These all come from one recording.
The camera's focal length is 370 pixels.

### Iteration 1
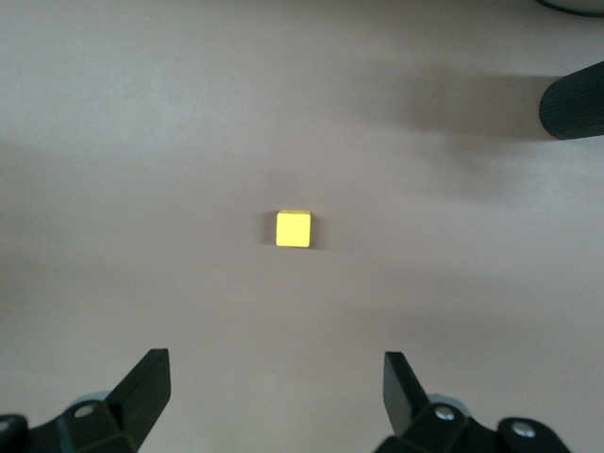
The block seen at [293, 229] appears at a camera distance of 54 cm.

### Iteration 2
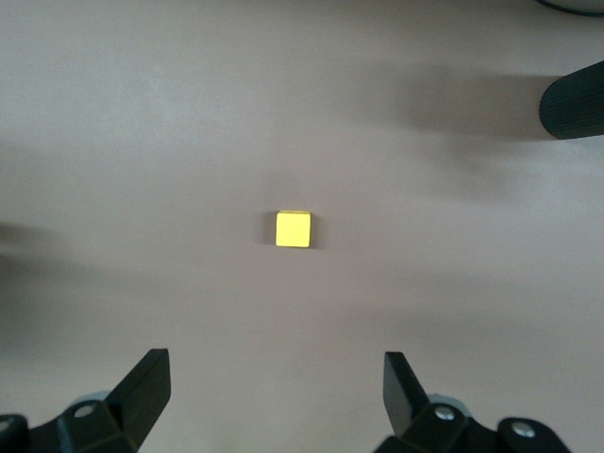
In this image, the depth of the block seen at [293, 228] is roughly 54 cm.

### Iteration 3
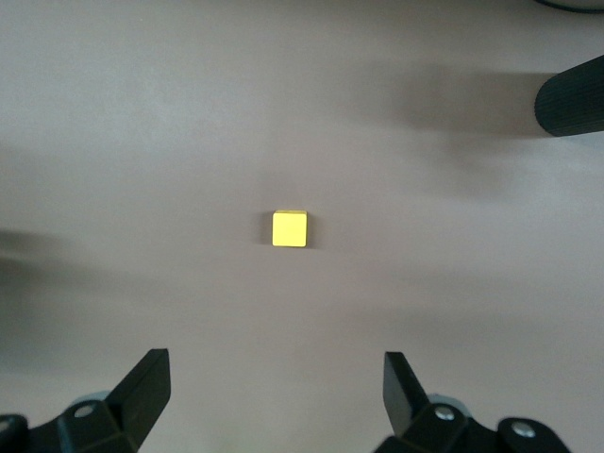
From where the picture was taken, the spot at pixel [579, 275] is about 60 cm away.

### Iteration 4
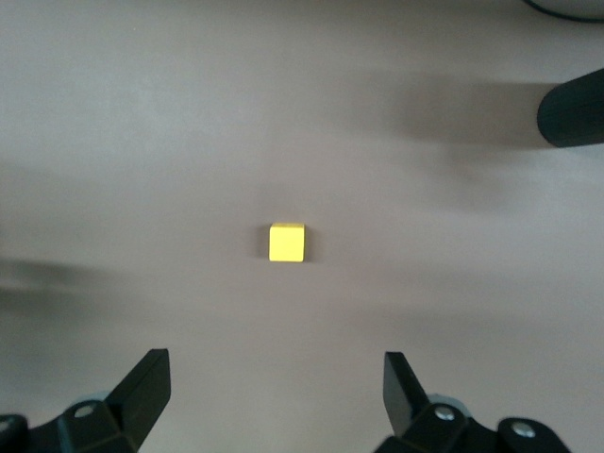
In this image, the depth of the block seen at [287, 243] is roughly 53 cm.

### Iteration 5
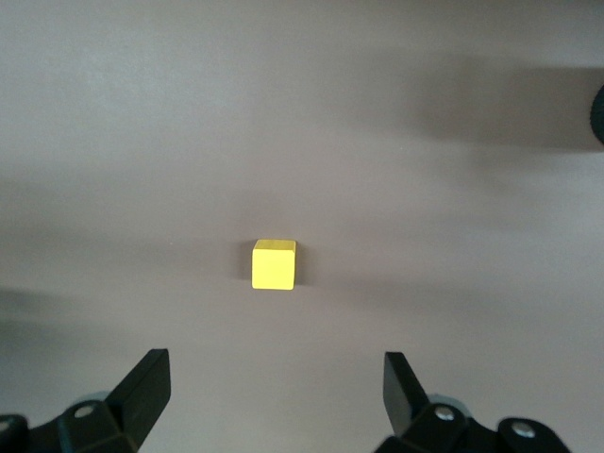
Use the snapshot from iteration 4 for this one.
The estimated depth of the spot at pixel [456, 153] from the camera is 56 cm.

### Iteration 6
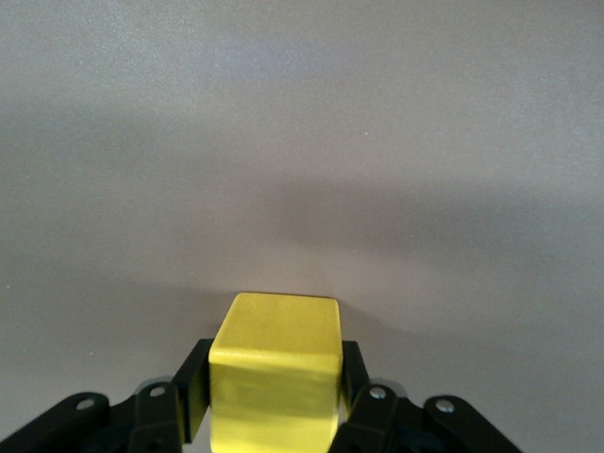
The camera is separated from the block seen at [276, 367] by 13 cm.
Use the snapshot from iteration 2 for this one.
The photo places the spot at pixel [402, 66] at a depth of 56 cm.
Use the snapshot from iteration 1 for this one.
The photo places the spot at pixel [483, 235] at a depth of 59 cm.
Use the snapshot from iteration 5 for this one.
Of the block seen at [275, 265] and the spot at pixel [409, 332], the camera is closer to the block seen at [275, 265].
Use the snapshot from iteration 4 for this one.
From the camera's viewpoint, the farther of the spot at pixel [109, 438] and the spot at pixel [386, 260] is the spot at pixel [386, 260].
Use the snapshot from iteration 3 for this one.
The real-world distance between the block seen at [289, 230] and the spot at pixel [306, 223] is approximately 3 cm.
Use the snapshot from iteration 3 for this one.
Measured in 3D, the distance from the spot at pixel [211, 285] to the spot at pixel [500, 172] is 50 cm.
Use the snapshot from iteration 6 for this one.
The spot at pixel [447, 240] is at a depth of 17 cm.
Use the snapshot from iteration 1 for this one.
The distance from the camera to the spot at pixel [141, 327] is 63 cm.
